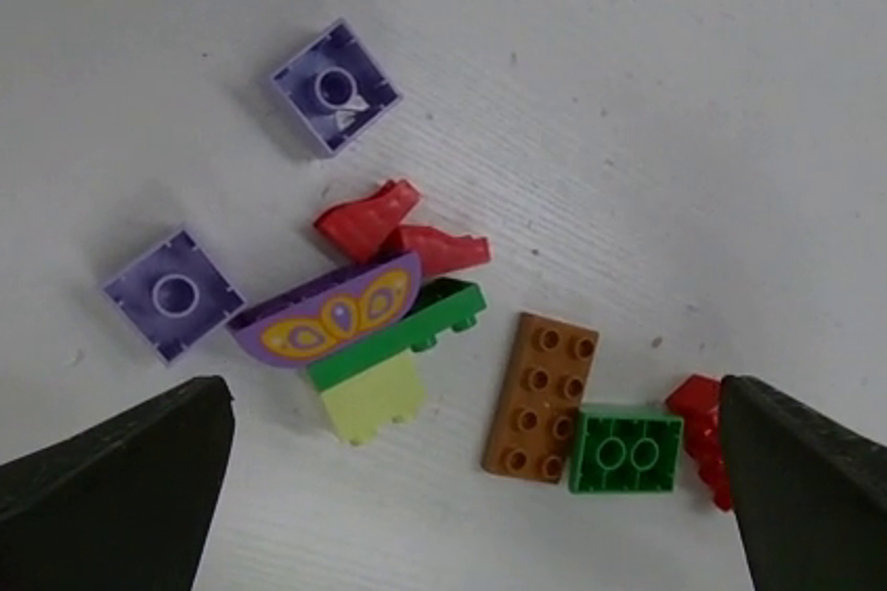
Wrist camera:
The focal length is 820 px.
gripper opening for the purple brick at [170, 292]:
1 inch
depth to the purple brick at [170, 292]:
10 inches
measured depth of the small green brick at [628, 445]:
13 inches
